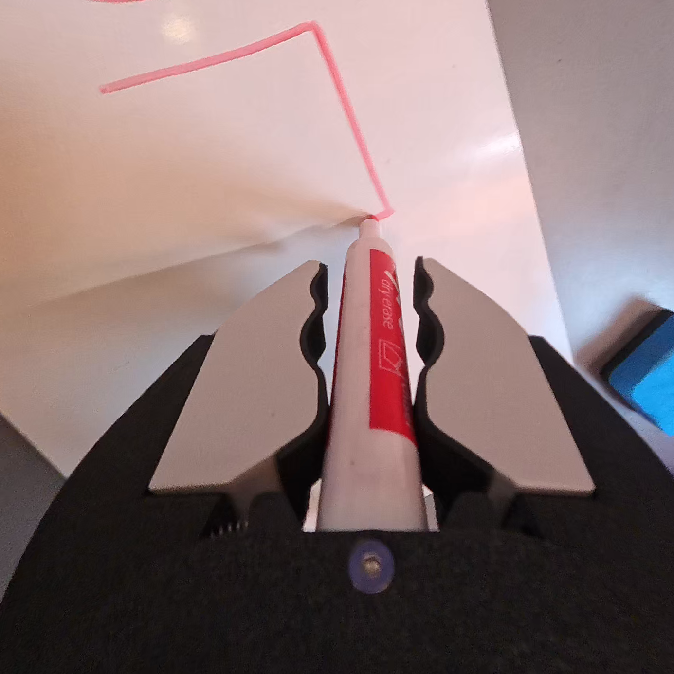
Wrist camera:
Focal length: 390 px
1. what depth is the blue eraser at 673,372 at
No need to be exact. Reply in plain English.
The distance from the camera to the blue eraser at 673,372 comes out to 18 cm.
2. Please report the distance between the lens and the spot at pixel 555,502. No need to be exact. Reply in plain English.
Relative to the camera, the spot at pixel 555,502 sits at a depth of 6 cm.
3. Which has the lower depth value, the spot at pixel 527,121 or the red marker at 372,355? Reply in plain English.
From the camera's viewpoint, the closer of the spot at pixel 527,121 and the red marker at 372,355 is the red marker at 372,355.
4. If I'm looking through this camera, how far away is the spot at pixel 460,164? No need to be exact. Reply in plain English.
The estimated depth of the spot at pixel 460,164 from the camera is 15 cm.
